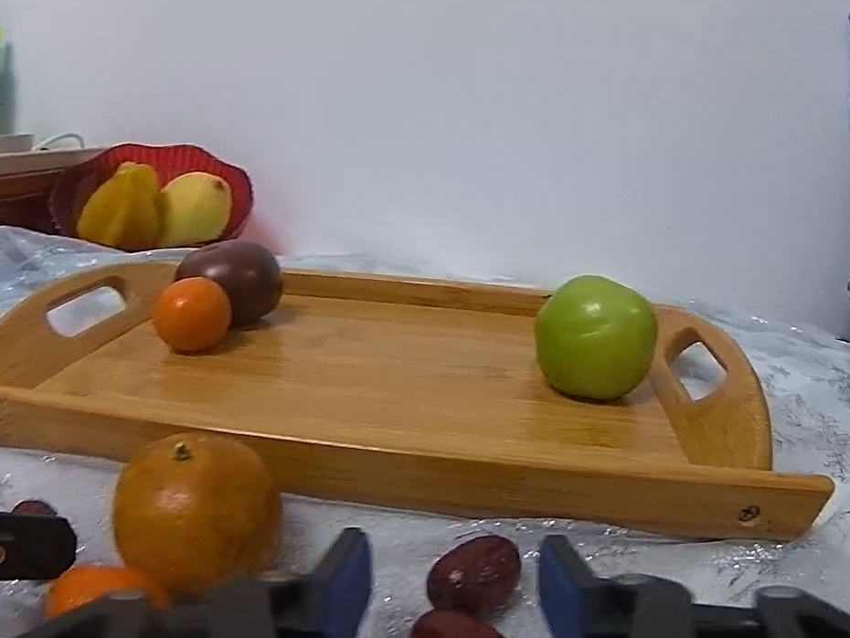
Where, right or left, would the green apple at <595, 328> be in a left-right mirrored copy of the picture?
[A] right
[B] left
[B]
If the green apple at <595, 328> slides right in the image, does the sideways gap between it and the large orange at <198, 509> get smaller?
[A] yes
[B] no
[B]
If you index the photo as a matrix with rows counted from the top, does the large orange at <198, 509> sit in a later row than the green apple at <595, 328>?
[A] yes
[B] no
[A]
